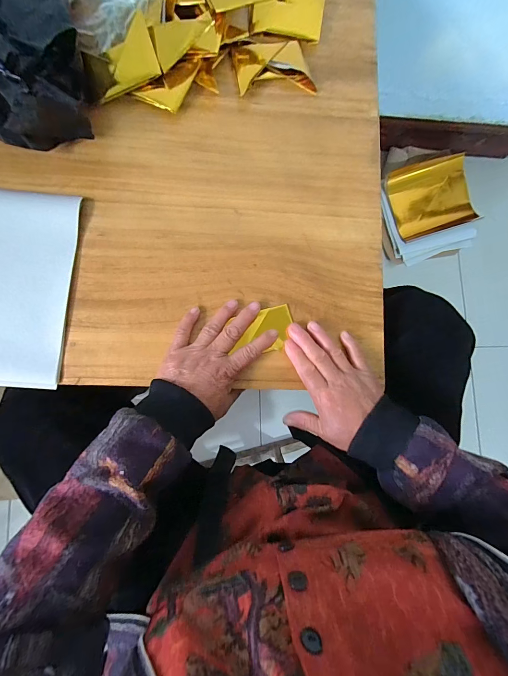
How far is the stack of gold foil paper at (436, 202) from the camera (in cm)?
92.8
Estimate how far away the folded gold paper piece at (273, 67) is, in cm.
41.2
